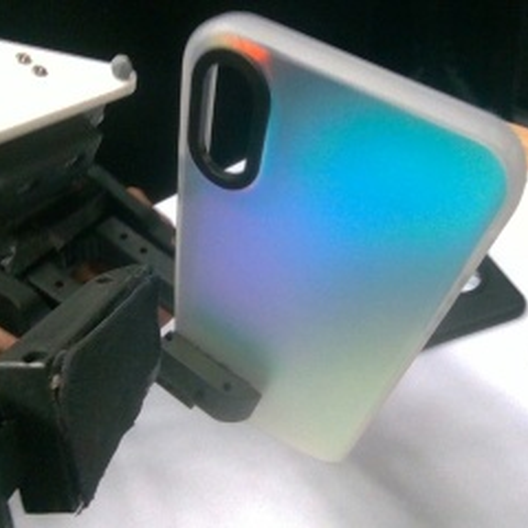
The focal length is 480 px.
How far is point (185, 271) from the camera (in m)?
0.147
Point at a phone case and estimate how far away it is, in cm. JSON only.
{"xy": [337, 232], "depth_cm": 11.3}
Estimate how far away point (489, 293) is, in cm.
33.9
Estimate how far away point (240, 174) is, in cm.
11.5
